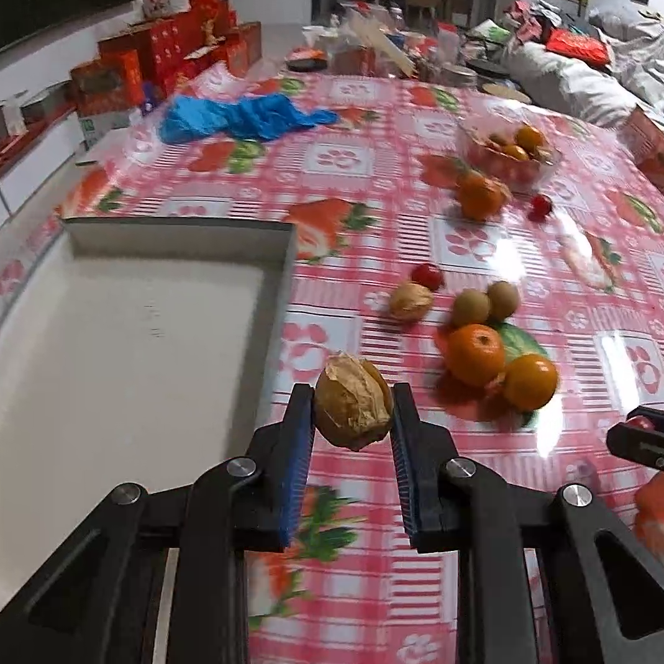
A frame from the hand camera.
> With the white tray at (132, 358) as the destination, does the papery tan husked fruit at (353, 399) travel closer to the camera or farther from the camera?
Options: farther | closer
farther
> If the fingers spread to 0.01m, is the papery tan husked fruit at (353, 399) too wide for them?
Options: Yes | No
Yes
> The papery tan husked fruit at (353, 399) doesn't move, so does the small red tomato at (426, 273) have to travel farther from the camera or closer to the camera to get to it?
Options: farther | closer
closer
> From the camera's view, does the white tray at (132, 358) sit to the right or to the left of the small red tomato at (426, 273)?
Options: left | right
left
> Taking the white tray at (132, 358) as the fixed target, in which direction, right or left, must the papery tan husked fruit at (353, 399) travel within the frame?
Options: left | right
left
